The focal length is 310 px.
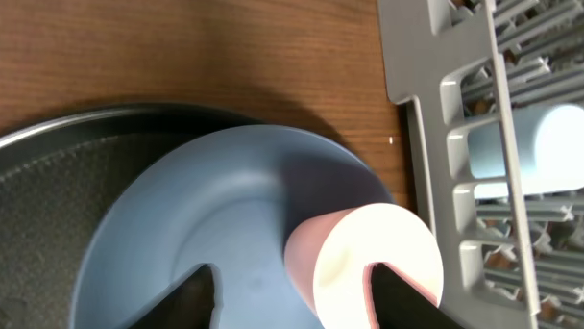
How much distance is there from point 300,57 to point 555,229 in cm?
31.2

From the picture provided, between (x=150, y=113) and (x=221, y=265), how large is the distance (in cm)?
11.1

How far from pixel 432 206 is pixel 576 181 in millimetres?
89

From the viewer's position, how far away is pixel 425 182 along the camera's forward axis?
0.808 feet

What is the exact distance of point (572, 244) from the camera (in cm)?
32.5

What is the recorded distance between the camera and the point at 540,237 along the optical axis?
29.4cm

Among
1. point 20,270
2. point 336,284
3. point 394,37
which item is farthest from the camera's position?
point 394,37

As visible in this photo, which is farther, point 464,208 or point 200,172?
point 464,208

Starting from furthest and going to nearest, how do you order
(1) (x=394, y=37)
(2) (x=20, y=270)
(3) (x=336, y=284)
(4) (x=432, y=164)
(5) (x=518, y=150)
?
1. (1) (x=394, y=37)
2. (4) (x=432, y=164)
3. (5) (x=518, y=150)
4. (2) (x=20, y=270)
5. (3) (x=336, y=284)

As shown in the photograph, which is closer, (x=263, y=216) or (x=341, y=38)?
(x=263, y=216)

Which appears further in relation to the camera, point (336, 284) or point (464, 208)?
point (464, 208)

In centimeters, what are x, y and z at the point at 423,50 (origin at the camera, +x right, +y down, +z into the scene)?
(10.4, -9.0, 24.6)

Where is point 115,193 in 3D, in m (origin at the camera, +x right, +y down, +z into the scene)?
(-0.114, 0.019, 0.200)

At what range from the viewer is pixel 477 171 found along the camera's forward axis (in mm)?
221

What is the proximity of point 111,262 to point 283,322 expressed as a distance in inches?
4.89

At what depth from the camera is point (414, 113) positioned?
0.876 ft

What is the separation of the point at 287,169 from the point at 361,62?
0.131 m

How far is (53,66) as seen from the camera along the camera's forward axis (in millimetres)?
201

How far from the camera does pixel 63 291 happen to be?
0.185 m

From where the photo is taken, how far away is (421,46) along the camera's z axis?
0.248 m

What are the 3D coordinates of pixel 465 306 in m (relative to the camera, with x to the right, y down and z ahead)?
(0.122, 0.100, 0.216)

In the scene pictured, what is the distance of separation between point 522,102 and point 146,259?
360 millimetres

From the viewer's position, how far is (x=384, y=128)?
0.280 meters
